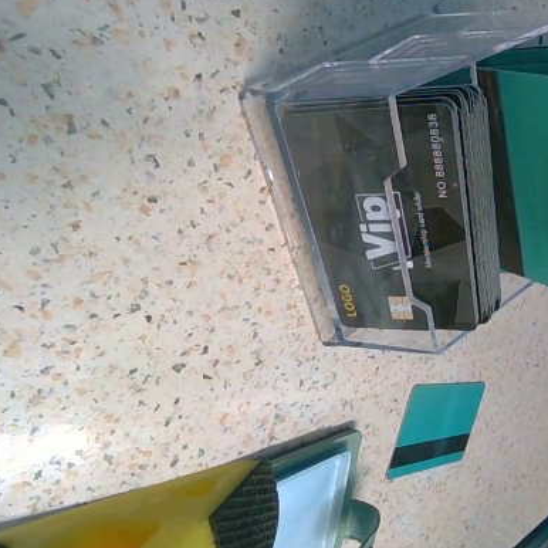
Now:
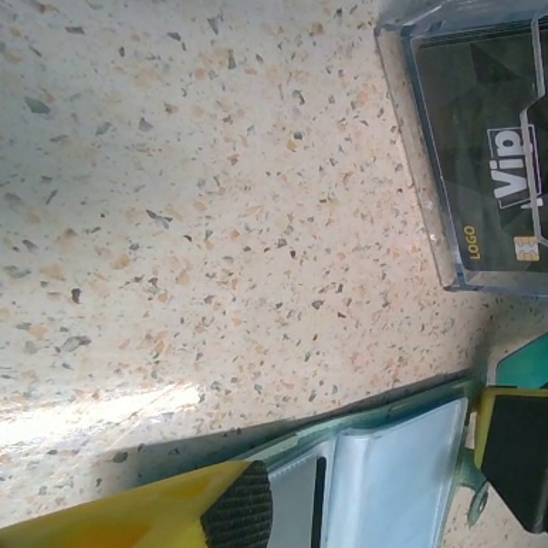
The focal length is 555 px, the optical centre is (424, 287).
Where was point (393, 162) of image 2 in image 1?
[263, 222]
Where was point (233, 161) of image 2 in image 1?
[75, 227]
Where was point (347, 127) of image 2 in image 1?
[209, 189]
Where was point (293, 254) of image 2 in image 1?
[148, 319]
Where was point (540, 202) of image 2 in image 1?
[410, 264]
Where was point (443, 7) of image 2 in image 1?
[312, 74]
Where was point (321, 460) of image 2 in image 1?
hidden
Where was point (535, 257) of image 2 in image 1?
[410, 316]
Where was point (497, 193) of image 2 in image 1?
[369, 255]
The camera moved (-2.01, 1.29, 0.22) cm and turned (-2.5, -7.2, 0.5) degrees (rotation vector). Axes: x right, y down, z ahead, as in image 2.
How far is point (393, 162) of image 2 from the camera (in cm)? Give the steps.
In image 1: (263, 222)
Lens distortion: small
With the camera's turn undone = (263, 222) rotated by (2.5, 7.2, -0.5) degrees = (335, 201)
Parallax in x = 335 − 393 = -58 px
Pixels from centre = 335 − 424 = -89 px
Depth = (focal length × move right − pixels from centre × move ahead) / parallax = (555 × (-2.01) − (-89) × 0.22) / (-58) = (-1115.55 − (-19.58)) / (-58) = -1095.97 / (-58) = 18.9 cm
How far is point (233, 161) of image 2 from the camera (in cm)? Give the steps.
In image 1: (75, 227)
Lens distortion: small
With the camera's turn undone = (75, 227) rotated by (2.5, 7.2, -0.5) degrees = (164, 210)
Parallax in x = 164 − 233 = -69 px
Pixels from centre = 164 − 424 = -260 px
Depth = (focal length × move right − pixels from centre × move ahead) / parallax = (555 × (-2.01) − (-260) × 0.22) / (-69) = (-1115.55 − (-57.2)) / (-69) = -1058.35 / (-69) = 15.3 cm
